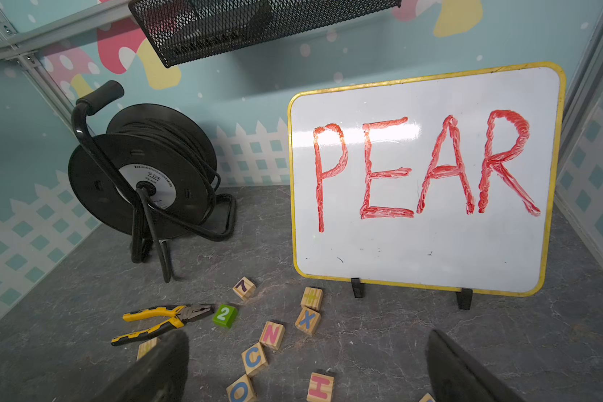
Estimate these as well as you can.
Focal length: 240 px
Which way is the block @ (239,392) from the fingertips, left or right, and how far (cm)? Left by 9.3 centimetres.
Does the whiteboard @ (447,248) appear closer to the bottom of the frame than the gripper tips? No.
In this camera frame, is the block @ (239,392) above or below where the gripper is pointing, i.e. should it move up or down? Down.
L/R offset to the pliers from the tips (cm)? Left by 21.5 centimetres.
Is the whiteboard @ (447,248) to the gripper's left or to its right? Right.
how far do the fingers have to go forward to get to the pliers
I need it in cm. About 24.4 centimetres.
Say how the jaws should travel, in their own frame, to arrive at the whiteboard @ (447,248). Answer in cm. Right by 20.1 centimetres / down by 11.6 centimetres / forward by 23.3 centimetres.
